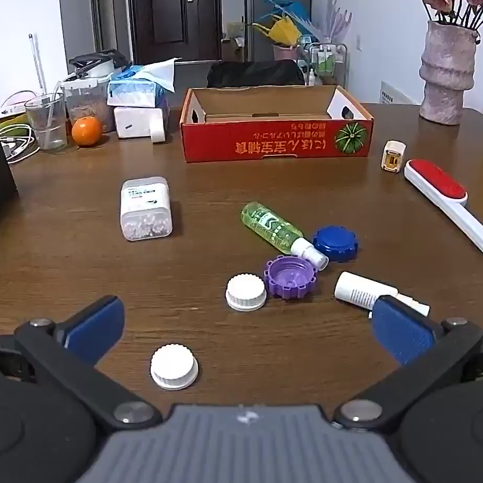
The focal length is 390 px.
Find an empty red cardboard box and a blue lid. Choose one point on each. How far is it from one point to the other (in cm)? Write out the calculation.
Empty red cardboard box: at (277, 140), depth ~ 65.0 cm
Blue lid: at (335, 243), depth ~ 44.5 cm
Difference in the image plane ~ 16.1 cm
Depth difference = 65.0 - 44.5 = 20.5 cm
Total distance = sqrt(difference in the image plane**2 + depth difference**2) = sqrt(16.1**2 + 20.5**2) = 26.1 cm
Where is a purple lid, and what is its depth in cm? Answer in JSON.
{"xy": [292, 276], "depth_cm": 40.9}
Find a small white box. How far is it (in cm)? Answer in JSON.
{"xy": [393, 157], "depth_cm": 61.7}
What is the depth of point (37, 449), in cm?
4.4
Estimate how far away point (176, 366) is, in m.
0.31
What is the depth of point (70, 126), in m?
0.79
